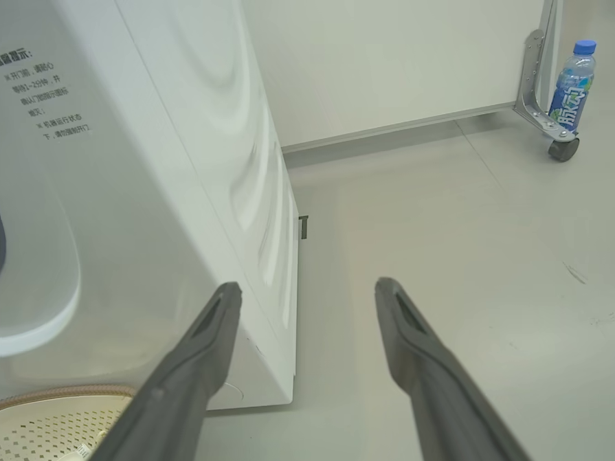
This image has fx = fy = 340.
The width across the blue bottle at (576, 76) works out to 6.9 cm.
